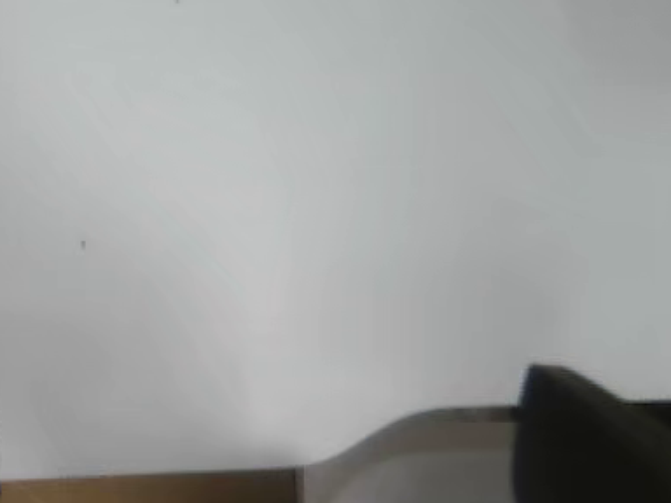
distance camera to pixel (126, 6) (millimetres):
294
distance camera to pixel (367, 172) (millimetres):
313
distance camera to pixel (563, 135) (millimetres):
319
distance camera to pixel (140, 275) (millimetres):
319
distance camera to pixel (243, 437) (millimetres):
348
